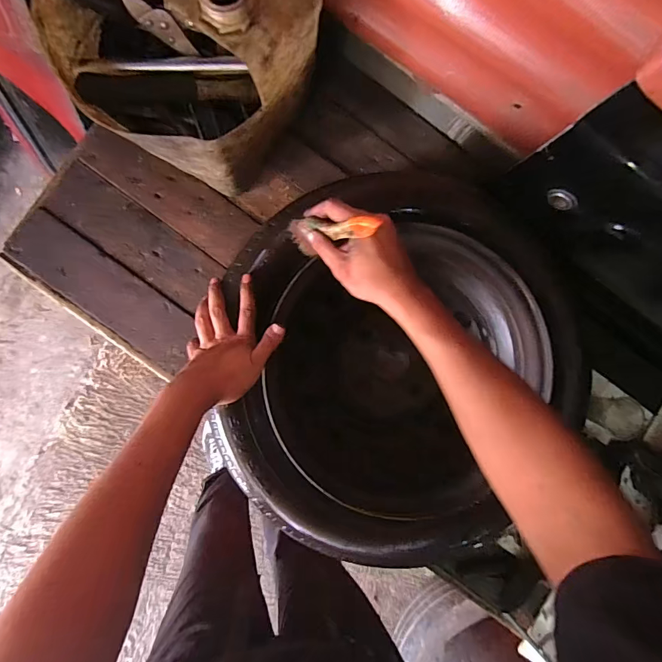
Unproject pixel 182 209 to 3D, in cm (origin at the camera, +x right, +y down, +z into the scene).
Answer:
(-24.7, -20.3, 65.9)

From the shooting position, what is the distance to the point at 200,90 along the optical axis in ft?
1.79

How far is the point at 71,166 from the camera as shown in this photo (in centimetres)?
64.3

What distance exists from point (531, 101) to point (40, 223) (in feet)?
2.43

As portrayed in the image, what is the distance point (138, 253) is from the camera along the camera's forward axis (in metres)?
0.65

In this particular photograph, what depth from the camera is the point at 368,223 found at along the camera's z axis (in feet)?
1.22

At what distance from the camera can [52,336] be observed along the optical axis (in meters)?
1.33

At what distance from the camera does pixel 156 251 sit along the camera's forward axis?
25.87 inches

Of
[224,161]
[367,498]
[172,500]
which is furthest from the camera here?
[172,500]

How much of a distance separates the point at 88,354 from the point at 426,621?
132.5 cm

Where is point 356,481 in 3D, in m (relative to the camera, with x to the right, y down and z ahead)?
(0.041, 0.240, 0.647)

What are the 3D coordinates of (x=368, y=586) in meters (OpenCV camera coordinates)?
(0.122, 0.828, 1.329)

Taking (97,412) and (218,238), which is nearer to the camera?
(218,238)

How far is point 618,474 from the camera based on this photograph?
2.446 feet

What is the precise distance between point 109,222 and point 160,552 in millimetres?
1056

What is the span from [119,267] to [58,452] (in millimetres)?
939

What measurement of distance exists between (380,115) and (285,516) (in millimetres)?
655

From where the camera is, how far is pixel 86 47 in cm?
54.8

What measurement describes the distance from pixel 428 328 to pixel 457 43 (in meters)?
0.36

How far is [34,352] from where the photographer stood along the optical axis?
1.33m

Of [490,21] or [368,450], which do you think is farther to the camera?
[368,450]

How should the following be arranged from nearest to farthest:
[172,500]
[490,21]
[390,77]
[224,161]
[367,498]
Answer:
1. [490,21]
2. [224,161]
3. [367,498]
4. [390,77]
5. [172,500]

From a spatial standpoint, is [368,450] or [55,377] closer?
[368,450]
